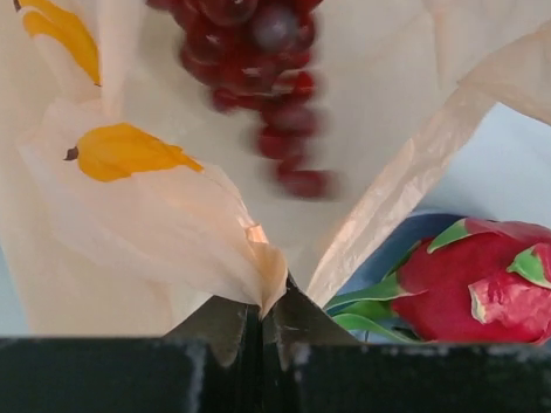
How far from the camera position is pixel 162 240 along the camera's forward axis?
0.337 ft

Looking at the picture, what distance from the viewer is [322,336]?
0.259 feet

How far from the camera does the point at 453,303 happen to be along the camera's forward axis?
0.265 meters

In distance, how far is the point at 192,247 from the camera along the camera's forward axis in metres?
0.102

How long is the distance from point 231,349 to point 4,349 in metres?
0.042

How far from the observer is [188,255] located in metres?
0.102

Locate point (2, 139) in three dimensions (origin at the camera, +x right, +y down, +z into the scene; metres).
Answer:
(-0.116, -0.029, 0.188)

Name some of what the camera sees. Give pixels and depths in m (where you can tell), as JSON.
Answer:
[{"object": "grapes", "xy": [240, 16]}, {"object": "bag", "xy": [158, 215], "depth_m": 0.103}]

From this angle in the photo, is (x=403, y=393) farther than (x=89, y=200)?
No

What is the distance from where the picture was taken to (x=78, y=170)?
0.112 meters

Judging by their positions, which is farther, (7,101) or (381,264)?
(381,264)

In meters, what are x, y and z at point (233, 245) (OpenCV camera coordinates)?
(-0.009, 0.009, 0.104)

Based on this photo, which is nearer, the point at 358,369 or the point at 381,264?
the point at 358,369

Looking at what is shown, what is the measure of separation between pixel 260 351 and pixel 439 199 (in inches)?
12.32

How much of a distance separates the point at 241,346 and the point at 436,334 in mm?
236

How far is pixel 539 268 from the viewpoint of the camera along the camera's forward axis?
25.8 centimetres

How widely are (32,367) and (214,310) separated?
0.062 metres

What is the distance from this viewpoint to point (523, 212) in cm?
36.9
